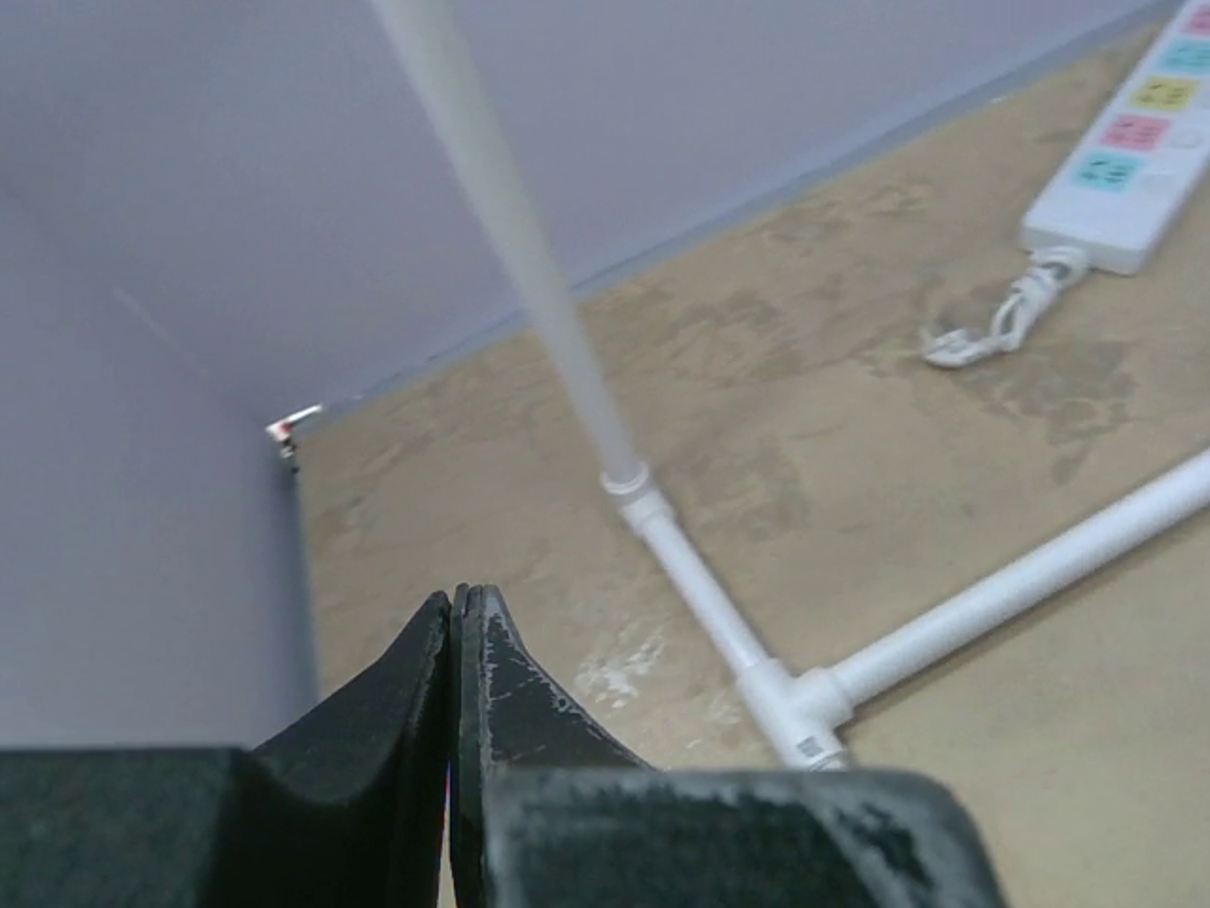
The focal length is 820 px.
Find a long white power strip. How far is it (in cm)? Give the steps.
Pixel: (1106, 209)
Edges: (1074, 152), (1169, 224)
Apparent size = sqrt((1169 - 1074)^2 + (224 - 152)^2) = 119 px
Real size: about 8.6 cm
Depth = focal length * real size / apparent size = 820 * 8.6 / 119 = 59.3 cm
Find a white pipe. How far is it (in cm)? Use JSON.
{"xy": [984, 596], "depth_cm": 46.6}
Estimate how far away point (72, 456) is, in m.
0.53
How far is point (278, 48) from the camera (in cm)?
56.0
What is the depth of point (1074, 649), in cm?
45.5
